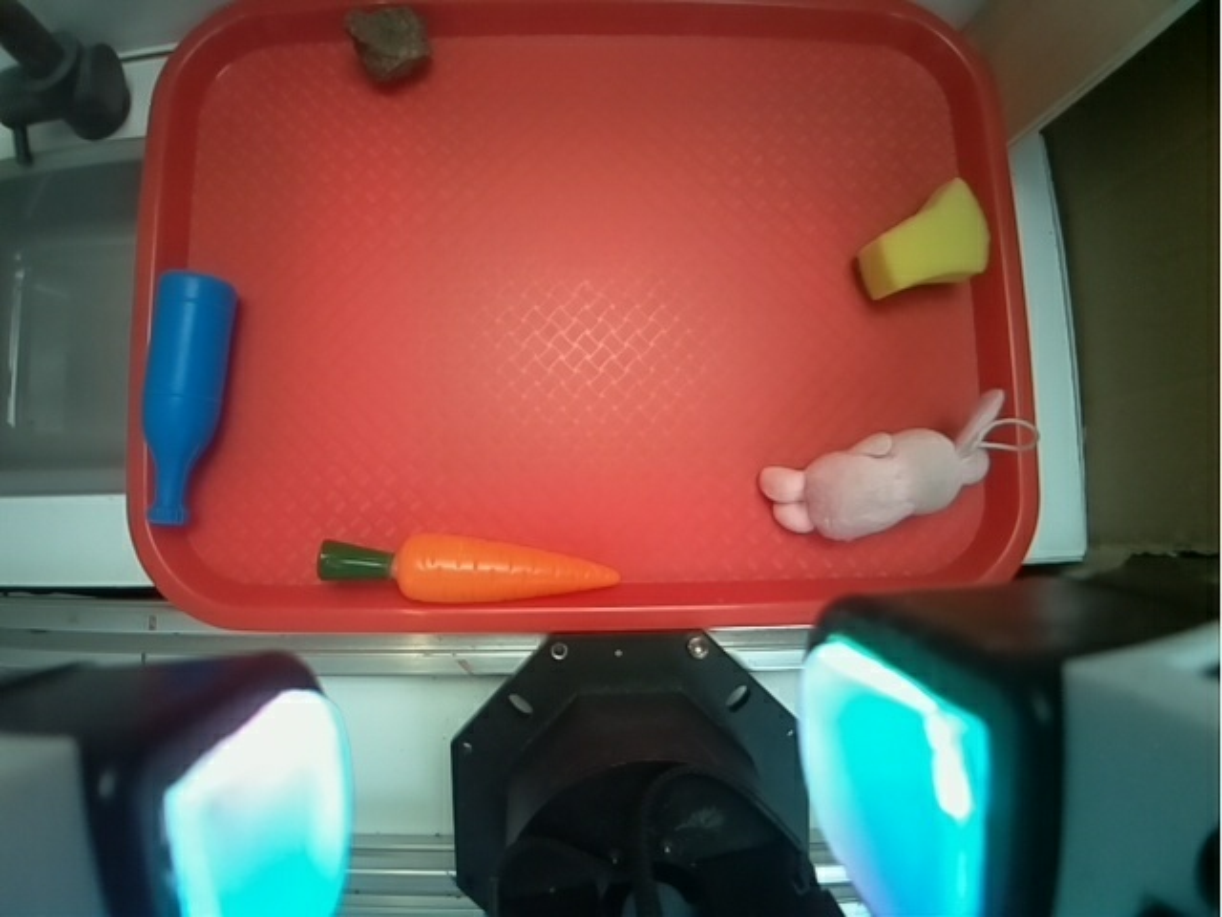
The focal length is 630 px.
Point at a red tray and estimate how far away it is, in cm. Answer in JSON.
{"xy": [575, 77], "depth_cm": 29.5}
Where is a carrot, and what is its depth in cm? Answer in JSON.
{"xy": [476, 566], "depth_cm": 26.4}
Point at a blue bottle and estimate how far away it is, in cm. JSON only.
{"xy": [184, 381], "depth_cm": 25.8}
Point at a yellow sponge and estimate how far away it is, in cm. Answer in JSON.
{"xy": [927, 247], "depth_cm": 26.8}
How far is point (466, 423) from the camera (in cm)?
28.5
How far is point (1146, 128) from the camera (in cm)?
25.0
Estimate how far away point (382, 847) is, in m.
0.273
